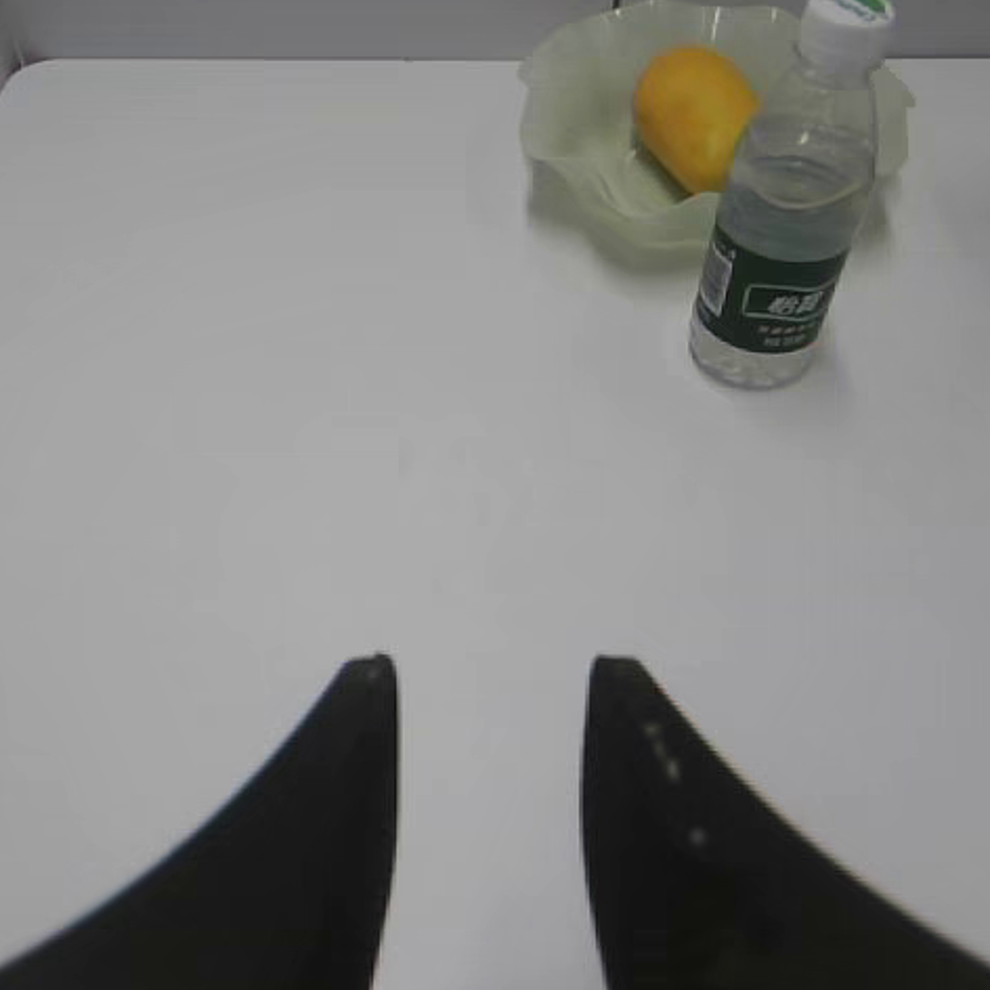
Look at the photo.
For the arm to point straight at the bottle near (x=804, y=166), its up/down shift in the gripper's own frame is 3.7 centimeters up.
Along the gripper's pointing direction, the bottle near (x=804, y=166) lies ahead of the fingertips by 31.4 centimeters.
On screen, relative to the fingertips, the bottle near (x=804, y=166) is higher.
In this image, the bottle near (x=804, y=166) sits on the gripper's right.
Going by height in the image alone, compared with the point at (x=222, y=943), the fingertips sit higher.
